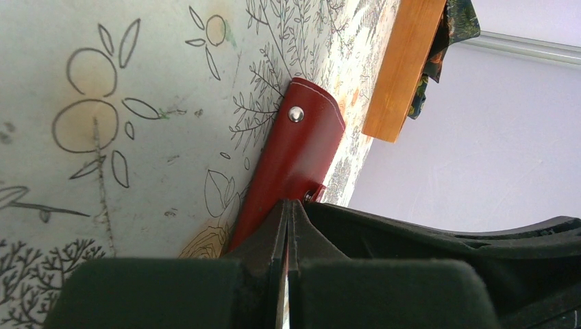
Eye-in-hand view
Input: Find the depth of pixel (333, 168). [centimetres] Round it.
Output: approximately 31 centimetres
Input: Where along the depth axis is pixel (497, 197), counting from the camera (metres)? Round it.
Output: approximately 0.60 metres
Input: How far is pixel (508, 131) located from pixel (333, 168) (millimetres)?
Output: approximately 538 millimetres
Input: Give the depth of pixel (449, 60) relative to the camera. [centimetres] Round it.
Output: approximately 71 centimetres
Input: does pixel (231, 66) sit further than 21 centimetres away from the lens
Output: no
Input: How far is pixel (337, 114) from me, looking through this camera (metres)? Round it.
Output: approximately 0.15 metres
